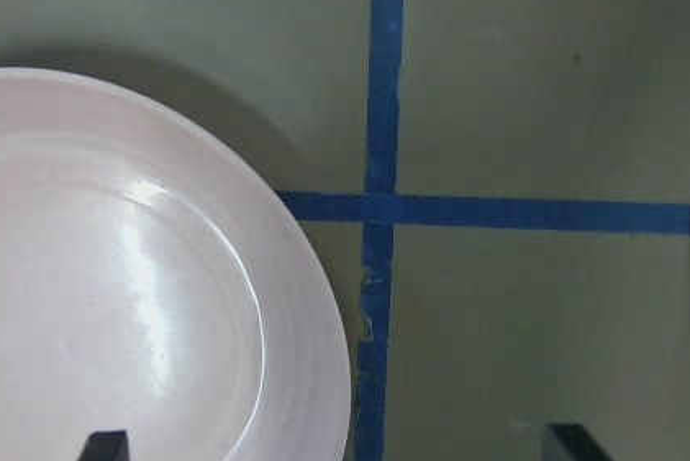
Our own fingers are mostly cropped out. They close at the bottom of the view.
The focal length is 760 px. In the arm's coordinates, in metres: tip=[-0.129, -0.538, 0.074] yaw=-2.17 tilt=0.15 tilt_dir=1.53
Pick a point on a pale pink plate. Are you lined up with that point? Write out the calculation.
Pale pink plate: pixel (23, 263)
Where the gripper would land: (348, 296)
Offset right in the picture ≈ -0.112 m
Offset up in the picture ≈ 0.010 m
Picture right, in the arm's axes = (cos(yaw), sin(yaw)) = (cos(-2.17), sin(-2.17)) = (-0.564, -0.826)
Picture up, in the arm's axes = (-sin(yaw), cos(yaw)) = (0.826, -0.564)
Move = offset right × picture right + offset up × picture up = -0.112 × (-0.564, -0.826) + 0.010 × (0.826, -0.564) = (0.071, 0.087) m
Target = tip + move = (-0.129, -0.538) + (0.071, 0.087) = (-0.058, -0.451) m
Length of the move = √(0.071² + 0.087²) = 0.112 m
Lined up (within 0.02 m)? 0.112 ≥ 0.02, so no
